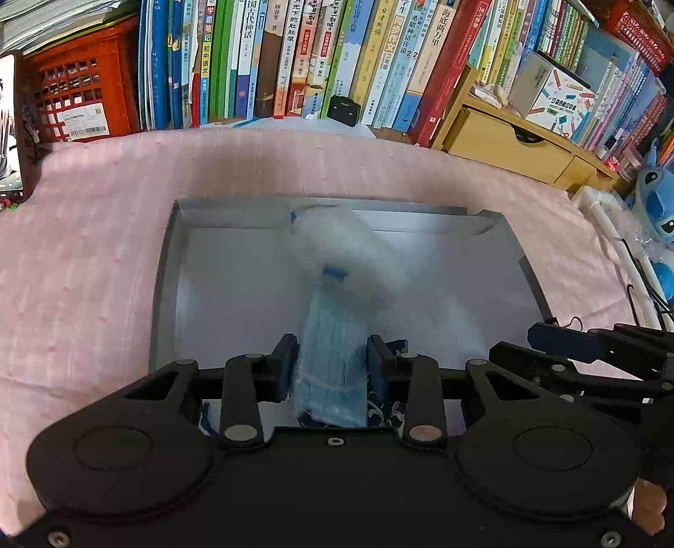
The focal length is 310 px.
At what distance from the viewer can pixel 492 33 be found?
296 mm

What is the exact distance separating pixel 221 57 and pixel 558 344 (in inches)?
15.92

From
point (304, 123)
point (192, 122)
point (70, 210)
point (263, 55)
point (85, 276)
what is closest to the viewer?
point (85, 276)

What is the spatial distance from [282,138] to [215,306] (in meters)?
0.213

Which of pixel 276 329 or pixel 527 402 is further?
pixel 276 329

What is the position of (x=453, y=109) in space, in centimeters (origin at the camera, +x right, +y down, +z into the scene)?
(14.8, -19.5, 33.9)

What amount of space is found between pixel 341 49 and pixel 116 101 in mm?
258

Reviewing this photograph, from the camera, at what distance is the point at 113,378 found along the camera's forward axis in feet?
0.516

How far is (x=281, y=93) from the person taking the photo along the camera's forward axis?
13.00 inches

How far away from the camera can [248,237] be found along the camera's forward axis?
23.6 centimetres

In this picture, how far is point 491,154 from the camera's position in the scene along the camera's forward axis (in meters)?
0.382

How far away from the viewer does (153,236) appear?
22.1 centimetres

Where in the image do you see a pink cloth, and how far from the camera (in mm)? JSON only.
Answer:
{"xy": [92, 235], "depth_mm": 206}

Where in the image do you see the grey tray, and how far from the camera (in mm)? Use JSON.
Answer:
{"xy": [168, 269], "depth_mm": 185}

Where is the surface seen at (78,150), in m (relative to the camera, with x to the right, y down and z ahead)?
(-0.287, -0.129, 0.247)

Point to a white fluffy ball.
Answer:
(357,253)

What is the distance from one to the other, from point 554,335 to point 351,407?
0.159 metres

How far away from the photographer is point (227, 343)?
18.9cm

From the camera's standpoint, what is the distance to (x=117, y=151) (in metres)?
0.259

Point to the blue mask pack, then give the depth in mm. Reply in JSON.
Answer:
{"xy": [332, 337], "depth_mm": 141}

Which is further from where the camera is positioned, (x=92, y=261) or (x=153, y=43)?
(x=153, y=43)
